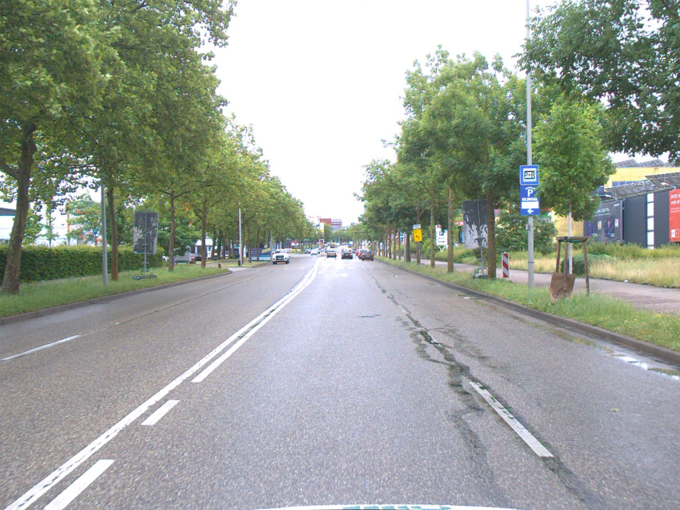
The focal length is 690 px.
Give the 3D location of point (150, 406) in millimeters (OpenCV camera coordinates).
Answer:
(-1859, 1411, 6804)

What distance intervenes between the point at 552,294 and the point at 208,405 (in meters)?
12.6

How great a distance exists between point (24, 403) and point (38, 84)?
276 inches

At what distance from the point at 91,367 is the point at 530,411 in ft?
19.3

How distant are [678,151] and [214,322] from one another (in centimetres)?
970

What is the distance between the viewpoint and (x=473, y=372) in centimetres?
870

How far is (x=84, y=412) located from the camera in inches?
263

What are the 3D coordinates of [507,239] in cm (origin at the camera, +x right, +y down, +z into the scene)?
(1340, -117, 5458)

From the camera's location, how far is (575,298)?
53.0 feet

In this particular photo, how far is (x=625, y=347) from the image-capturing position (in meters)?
11.1

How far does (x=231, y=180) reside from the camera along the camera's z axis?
4530 cm

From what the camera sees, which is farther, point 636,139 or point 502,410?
point 636,139

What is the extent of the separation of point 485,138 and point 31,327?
16265 mm

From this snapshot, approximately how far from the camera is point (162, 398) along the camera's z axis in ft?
23.5

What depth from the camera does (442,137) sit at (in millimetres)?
26651

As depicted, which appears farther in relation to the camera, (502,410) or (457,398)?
(457,398)

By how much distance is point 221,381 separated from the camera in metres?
8.10

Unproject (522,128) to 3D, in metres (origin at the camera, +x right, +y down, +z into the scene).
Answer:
(6.58, -4.36, 24.49)

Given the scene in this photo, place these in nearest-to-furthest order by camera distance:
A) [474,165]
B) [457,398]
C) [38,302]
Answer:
[457,398], [38,302], [474,165]

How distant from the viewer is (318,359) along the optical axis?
9787 millimetres

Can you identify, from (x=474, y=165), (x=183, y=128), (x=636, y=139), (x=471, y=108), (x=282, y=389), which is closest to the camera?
(x=282, y=389)

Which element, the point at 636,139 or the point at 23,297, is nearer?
the point at 636,139

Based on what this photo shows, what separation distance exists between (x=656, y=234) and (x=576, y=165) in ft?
113
